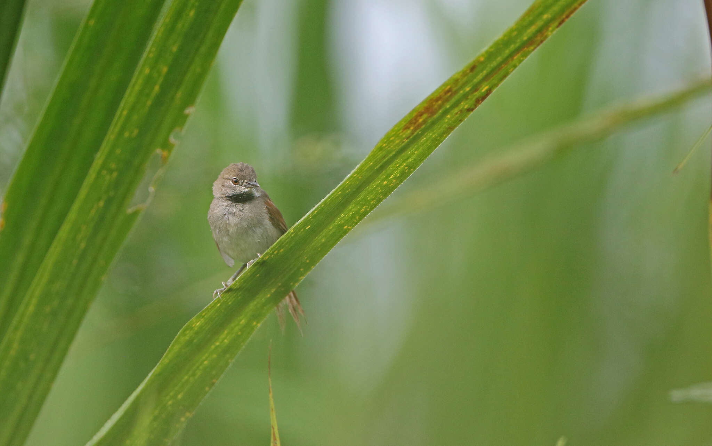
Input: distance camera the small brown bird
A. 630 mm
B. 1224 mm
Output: A
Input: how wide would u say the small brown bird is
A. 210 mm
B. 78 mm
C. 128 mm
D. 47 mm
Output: D
